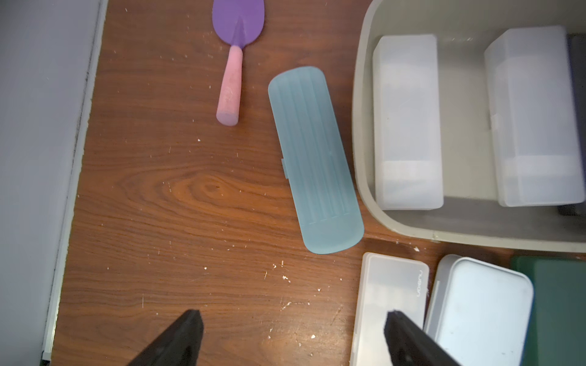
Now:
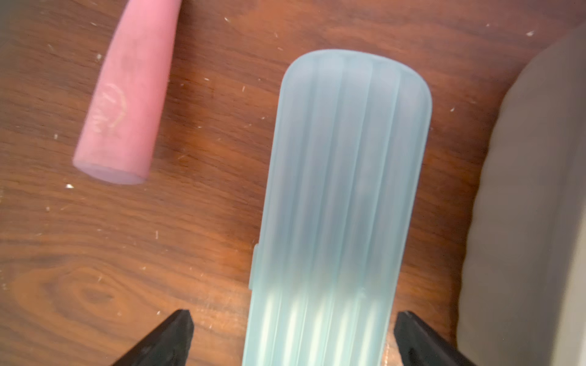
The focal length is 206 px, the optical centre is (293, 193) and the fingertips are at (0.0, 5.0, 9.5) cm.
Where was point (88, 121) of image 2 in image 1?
[221, 98]
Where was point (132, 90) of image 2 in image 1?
[233, 88]
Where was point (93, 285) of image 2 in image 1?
[210, 182]
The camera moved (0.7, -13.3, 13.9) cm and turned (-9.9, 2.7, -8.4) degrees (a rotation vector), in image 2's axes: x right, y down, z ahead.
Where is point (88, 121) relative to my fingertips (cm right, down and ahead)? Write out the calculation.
Same point in image 1: (221, 98)
Lens distortion: small
Corrected for the turn = (221, 98) rotated by (9.9, -2.7, 8.4) degrees = (221, 36)
Shift in x = 221 - 88 = 133 px
Pixels from centre = 221 - 293 = -72 px
Depth = (focal length × move right - pixels from centre × move ahead) / shift = (206 × 0.7 - (-72) × 13.9) / 133 = (144.2 - (-1000.8)) / 133 = 1145 / 133 = 8.6 cm
Right of the camera = (x - centre x) × depth / focal length = (88 - 293) × 8.6 / 206 = -8.6 cm
Down from the camera = (y - centre y) × depth / focal length = (121 - 193) × 8.6 / 206 = -3.0 cm
From the fingertips = (right, down, depth) - fingertips = (-8.6, -3.0, 8.6) - (0.0, 5.0, 9.5) = (-8.6, -8.0, -0.9) cm
Would the fingertips close on that exact spot? no
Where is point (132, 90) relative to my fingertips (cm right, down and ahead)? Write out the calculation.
Same point in image 1: (233, 88)
Lens distortion: small
Corrected for the turn = (233, 88) rotated by (9.9, -2.7, 8.4) degrees = (236, 26)
Shift in x = 236 - 132 = 104 px
Pixels from centre = 236 - 293 = -57 px
Depth = (focal length × move right - pixels from centre × move ahead) / shift = (206 × 0.7 - (-57) × 13.9) / 104 = (144.2 - (-792.3)) / 104 = 936.5 / 104 = 9.0 cm
Right of the camera ≈ -7.1 cm
Down from the camera ≈ -4.3 cm
From the fingertips = (right, down, depth) - fingertips = (-7.1, -4.3, 9.0) - (0.0, 5.0, 9.5) = (-7.1, -9.3, -0.5) cm
Would the fingertips close on that exact spot? no
